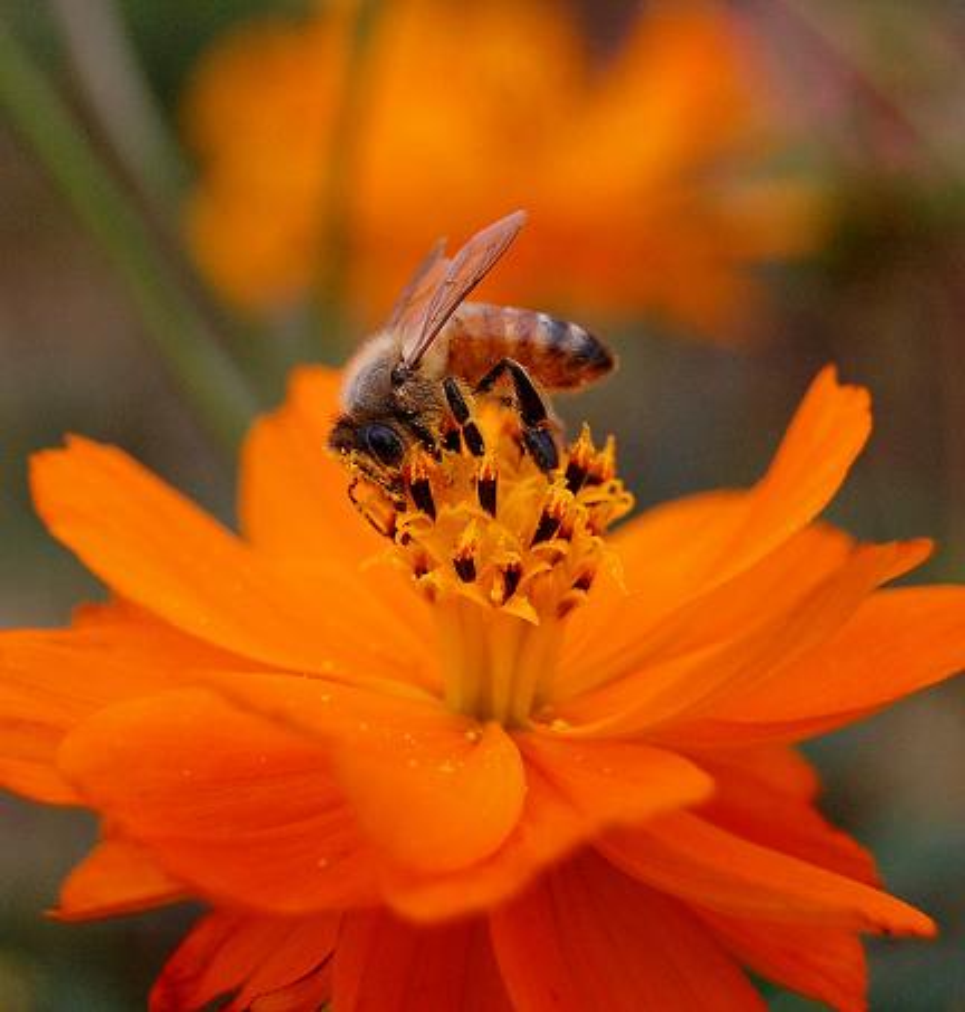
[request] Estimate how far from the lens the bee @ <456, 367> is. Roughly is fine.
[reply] 12 centimeters
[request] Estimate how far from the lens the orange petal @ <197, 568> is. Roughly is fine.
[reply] 12 centimeters
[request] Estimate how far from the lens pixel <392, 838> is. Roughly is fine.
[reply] 10 centimeters
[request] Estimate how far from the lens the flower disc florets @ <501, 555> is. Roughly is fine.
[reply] 12 centimeters
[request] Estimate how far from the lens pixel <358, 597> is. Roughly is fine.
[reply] 13 centimeters
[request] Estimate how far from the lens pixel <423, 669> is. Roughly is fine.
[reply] 13 centimeters
